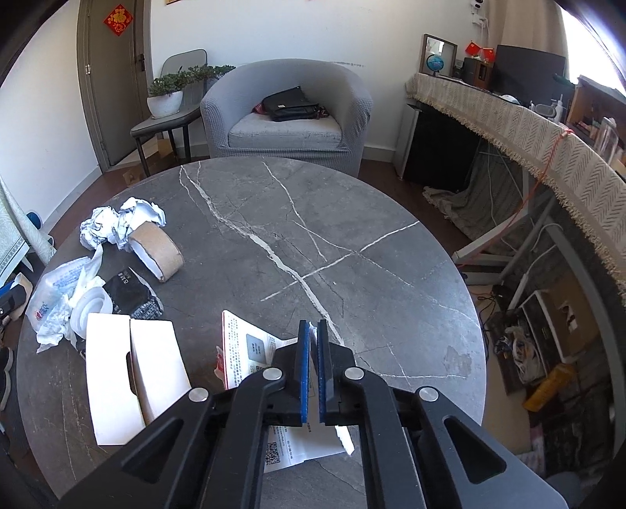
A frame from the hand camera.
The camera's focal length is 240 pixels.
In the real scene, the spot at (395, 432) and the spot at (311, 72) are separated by 146.2 cm, point to point.
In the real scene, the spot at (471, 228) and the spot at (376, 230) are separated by 119.4 cm, point to point.
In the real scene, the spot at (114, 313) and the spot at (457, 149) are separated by 158.8 cm, point to point.
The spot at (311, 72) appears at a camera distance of 101.4 cm.
